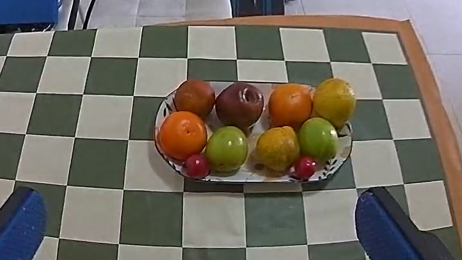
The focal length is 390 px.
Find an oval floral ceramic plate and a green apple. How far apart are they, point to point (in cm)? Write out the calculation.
Oval floral ceramic plate: at (251, 171), depth ~ 50.5 cm
Green apple: at (318, 137), depth ~ 48.8 cm
Difference in the image plane ~ 9.8 cm
Depth difference = 50.5 - 48.8 = 1.7 cm
Straight-line distance = sqrt(difference in the image plane**2 + depth difference**2) = sqrt(9.8**2 + 1.7**2) = 9.9 cm
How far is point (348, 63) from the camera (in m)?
0.64
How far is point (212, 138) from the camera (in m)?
0.49
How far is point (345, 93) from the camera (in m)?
0.50
